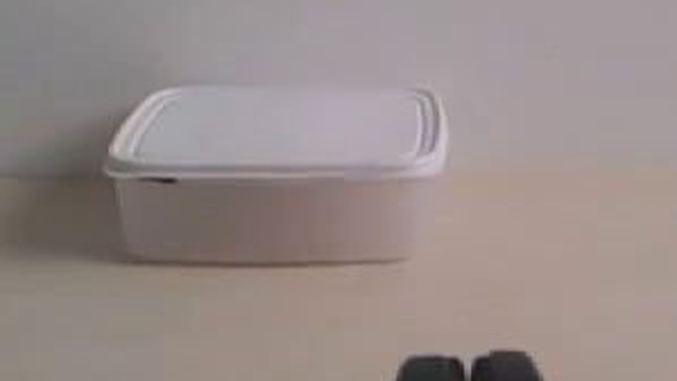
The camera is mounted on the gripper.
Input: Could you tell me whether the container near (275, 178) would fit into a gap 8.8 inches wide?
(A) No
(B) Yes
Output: (B) Yes
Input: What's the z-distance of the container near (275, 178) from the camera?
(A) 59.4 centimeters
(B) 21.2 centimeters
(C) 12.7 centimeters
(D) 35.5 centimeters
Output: (A) 59.4 centimeters
